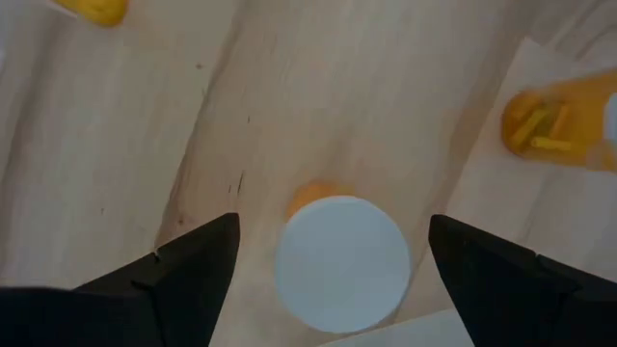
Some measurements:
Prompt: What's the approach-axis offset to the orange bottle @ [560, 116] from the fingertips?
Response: 37 mm

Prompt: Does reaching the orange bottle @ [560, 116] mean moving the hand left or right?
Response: right

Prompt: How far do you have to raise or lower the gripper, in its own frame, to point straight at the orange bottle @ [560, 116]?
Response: 35 mm up

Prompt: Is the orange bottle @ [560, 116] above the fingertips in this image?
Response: yes

